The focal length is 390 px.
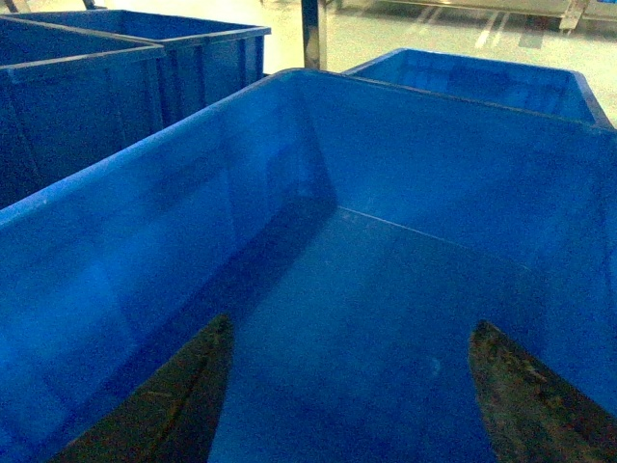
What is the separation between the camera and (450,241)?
448mm

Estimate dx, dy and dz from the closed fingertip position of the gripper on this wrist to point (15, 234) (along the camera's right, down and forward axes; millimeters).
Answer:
(-165, -26, 101)

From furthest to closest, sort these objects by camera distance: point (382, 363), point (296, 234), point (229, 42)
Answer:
1. point (229, 42)
2. point (296, 234)
3. point (382, 363)

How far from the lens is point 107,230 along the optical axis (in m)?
0.253

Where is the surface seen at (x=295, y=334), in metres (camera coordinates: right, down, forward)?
(-0.017, 0.085, 0.351)

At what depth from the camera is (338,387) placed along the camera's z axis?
1.028 ft

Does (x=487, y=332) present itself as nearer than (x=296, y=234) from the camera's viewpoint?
Yes

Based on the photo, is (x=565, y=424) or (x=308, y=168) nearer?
(x=565, y=424)

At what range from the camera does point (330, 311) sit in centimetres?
37.3

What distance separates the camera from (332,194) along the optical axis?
490mm

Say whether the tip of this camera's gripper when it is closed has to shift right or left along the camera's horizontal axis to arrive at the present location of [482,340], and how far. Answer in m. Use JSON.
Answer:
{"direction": "right", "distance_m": 0.031}

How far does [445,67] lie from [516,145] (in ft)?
1.535

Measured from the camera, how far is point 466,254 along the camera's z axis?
43.3 cm

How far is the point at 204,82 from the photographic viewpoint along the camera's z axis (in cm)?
74.5

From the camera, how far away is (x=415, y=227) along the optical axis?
461 mm

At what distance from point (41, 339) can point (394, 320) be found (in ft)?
0.904

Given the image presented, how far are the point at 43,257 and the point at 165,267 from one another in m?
0.102

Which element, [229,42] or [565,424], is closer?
[565,424]

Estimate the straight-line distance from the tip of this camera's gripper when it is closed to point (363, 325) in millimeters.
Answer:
269

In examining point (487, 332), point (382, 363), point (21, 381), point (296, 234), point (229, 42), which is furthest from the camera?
point (229, 42)

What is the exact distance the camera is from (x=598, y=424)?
0.069 m

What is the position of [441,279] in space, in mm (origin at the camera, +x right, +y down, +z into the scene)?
(134, 40, 405)

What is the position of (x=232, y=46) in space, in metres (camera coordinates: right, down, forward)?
(-0.167, -0.401, 0.791)

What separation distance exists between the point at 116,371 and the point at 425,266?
0.309m

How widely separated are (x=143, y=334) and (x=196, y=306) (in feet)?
0.189

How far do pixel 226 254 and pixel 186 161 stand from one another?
12.6cm

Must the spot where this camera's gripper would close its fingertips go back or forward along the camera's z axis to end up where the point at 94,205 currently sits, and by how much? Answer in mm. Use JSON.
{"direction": "forward", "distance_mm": 137}
